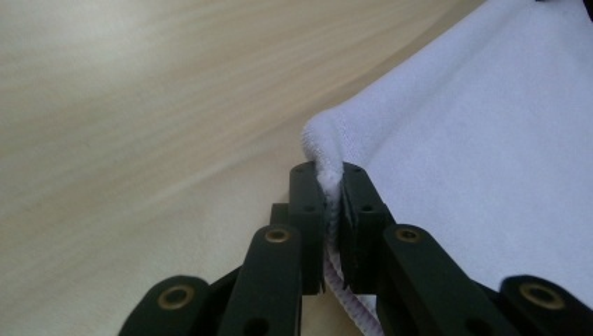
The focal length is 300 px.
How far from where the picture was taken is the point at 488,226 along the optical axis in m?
0.173

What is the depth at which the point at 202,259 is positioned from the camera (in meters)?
0.123

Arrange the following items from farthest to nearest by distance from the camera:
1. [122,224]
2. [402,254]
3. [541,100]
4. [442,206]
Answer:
[541,100] → [442,206] → [122,224] → [402,254]

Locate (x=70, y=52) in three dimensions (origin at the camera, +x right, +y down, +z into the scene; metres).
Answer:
(-0.114, -0.058, 0.152)

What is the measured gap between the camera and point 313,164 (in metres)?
0.114

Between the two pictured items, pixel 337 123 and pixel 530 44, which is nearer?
pixel 337 123

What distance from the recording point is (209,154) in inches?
5.80

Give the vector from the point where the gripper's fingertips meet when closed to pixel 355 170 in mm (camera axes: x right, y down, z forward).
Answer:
(11, -7, -10)

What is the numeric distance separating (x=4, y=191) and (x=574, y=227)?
303mm

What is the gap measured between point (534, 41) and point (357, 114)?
22.8 centimetres

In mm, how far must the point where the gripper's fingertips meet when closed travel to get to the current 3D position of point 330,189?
17

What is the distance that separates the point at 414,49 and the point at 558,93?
0.124 metres

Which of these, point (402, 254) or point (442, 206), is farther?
point (442, 206)

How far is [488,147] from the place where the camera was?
0.197 meters

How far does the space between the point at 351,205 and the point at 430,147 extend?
12.1cm

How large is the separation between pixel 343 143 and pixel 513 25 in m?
0.243

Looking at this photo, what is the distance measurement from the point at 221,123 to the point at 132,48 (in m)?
0.067

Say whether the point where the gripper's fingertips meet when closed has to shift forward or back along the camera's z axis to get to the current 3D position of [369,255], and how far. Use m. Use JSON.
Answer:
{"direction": "back", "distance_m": 0.034}

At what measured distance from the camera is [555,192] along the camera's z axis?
202mm

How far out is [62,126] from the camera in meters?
0.132

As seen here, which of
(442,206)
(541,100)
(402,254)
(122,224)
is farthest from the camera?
(541,100)

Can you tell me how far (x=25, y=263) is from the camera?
0.105 m

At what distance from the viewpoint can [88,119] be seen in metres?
0.137

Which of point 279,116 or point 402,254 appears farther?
point 279,116

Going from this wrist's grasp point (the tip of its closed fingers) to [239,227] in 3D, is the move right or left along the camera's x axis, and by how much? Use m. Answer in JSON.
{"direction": "left", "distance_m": 0.035}

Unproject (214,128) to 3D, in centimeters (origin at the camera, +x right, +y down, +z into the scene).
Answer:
(-4.2, -2.1, 15.6)

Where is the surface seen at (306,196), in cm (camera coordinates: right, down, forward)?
(0.3, 0.8, 8.7)
